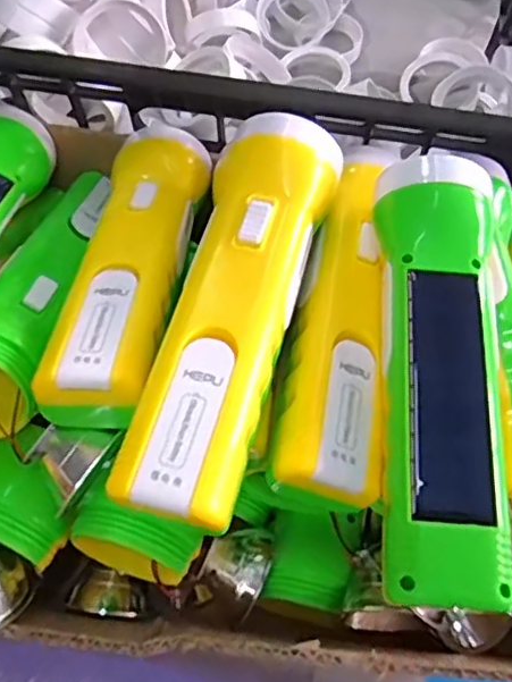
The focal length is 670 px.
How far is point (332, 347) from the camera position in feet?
0.885

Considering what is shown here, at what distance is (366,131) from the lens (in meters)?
0.328

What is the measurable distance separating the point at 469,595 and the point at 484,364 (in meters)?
0.076

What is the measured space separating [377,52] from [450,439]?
1.155 ft

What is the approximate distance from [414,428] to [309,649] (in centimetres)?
9.7

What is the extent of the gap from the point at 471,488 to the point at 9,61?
0.953ft

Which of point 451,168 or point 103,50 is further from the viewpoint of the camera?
point 103,50

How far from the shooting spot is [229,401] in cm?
23.7

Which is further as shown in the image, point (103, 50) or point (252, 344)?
point (103, 50)

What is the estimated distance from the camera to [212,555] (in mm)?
308

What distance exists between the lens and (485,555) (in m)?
0.224

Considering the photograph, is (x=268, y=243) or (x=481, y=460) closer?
(x=481, y=460)

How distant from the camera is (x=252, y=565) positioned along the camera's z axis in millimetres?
307

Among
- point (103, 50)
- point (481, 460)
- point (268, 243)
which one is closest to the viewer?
point (481, 460)

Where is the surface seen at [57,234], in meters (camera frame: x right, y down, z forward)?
(-0.105, -0.058, 0.356)

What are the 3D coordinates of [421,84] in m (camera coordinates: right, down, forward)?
(0.120, -0.186, 0.454)

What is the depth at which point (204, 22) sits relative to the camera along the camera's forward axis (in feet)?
1.353

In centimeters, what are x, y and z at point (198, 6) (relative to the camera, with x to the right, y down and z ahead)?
(-4.2, -24.1, 45.1)

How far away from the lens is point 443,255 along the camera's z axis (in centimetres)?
26.0

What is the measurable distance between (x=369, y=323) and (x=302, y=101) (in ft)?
0.388

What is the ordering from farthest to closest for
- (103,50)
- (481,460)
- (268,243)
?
(103,50) > (268,243) > (481,460)

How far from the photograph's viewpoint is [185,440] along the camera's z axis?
0.230m

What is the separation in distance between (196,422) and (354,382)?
69 millimetres
